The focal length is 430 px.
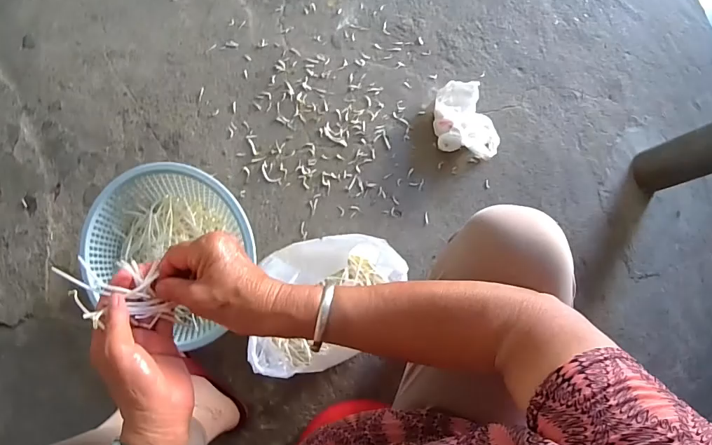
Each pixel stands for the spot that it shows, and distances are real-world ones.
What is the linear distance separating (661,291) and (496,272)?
2.947 feet

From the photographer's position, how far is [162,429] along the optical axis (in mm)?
277

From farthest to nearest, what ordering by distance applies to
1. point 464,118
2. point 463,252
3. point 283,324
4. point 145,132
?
point 464,118 → point 145,132 → point 463,252 → point 283,324

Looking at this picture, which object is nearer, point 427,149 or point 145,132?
point 145,132

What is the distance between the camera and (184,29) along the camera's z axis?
78.6 cm

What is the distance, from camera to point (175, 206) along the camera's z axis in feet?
2.300

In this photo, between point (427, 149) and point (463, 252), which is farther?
point (427, 149)

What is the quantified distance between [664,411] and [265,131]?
744mm

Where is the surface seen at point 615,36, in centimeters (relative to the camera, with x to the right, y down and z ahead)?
(79.7, -55.2, 105.4)

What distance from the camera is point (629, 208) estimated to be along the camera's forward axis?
0.940m

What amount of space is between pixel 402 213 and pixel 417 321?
50.0cm

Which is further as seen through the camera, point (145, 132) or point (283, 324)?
point (145, 132)

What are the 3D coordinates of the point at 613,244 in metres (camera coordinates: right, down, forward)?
(0.623, 0.069, 0.915)

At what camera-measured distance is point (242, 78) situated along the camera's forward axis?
791mm

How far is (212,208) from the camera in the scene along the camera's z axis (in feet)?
2.314

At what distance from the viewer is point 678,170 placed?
0.850m

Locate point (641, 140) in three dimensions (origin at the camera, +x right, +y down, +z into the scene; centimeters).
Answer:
(79.6, -21.0, 99.4)

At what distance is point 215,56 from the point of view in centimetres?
78.5

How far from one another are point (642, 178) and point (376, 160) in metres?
0.712

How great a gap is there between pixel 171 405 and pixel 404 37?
2.744 feet

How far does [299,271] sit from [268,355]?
0.133m

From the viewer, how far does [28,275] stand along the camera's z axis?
667 mm

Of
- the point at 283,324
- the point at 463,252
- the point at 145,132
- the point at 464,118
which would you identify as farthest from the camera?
the point at 464,118
